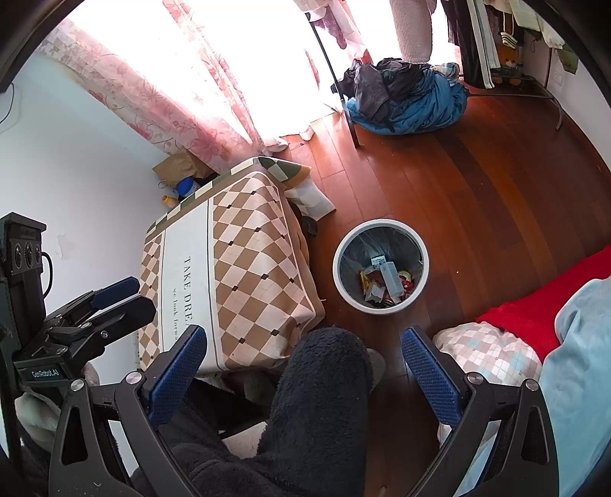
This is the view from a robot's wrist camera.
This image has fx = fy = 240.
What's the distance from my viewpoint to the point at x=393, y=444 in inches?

23.2 in

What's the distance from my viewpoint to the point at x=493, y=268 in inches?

25.4 in

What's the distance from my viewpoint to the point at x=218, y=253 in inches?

22.4 in

